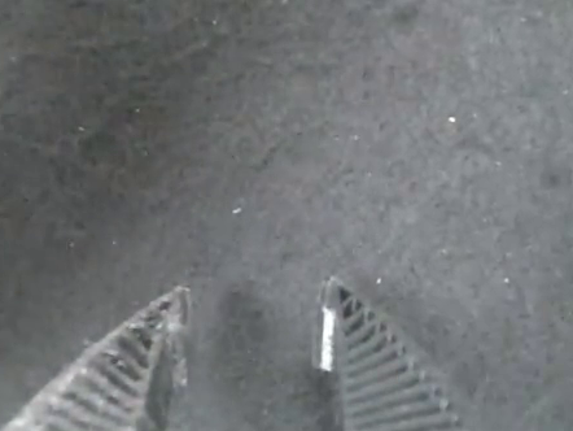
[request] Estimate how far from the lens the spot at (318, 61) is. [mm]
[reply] Roughly 136 millimetres from the viewpoint.
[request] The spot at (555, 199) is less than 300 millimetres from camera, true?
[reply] yes
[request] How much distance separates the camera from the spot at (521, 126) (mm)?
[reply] It's 141 millimetres away.
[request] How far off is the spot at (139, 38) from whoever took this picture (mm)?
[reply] Depth: 131 millimetres.
